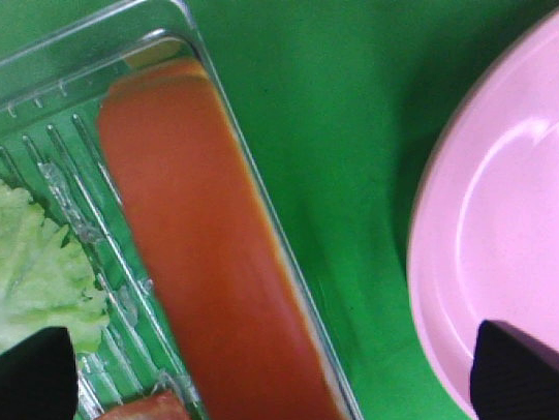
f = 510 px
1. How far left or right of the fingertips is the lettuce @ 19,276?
10.0 cm to the left
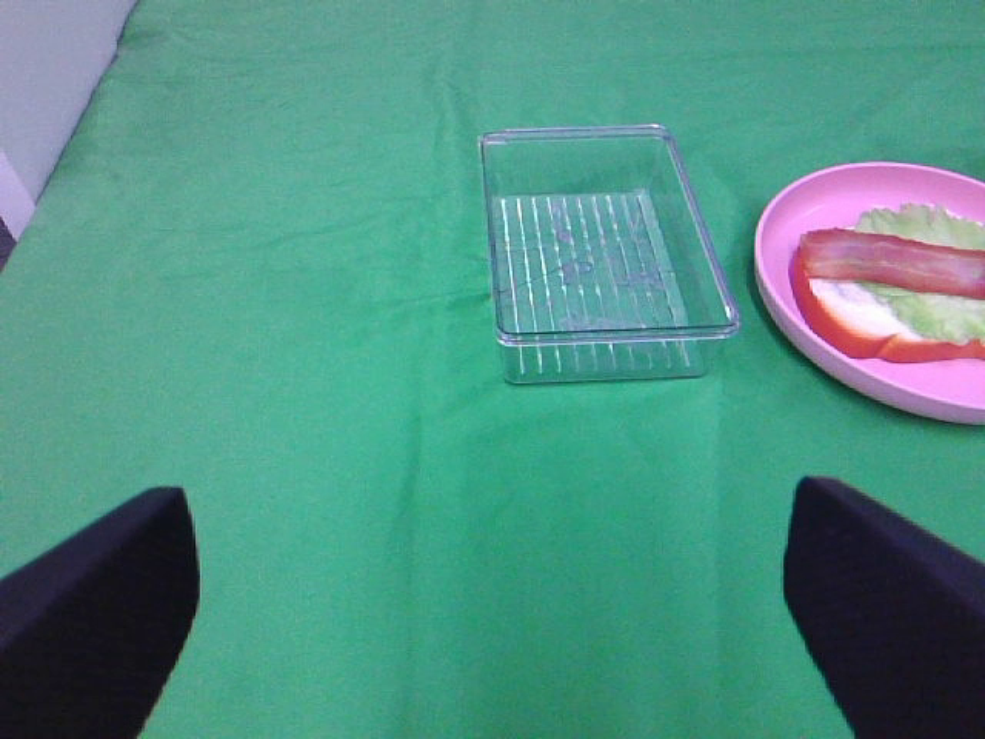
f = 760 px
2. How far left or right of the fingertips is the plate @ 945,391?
26.3 cm to the right
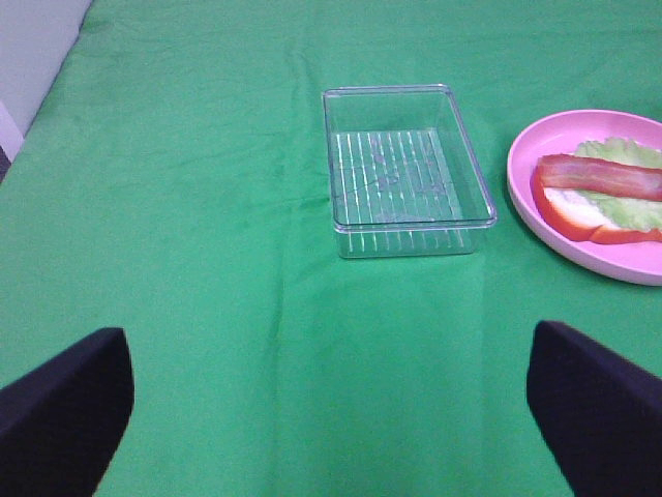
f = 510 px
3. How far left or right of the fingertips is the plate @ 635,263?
26.3 cm to the right
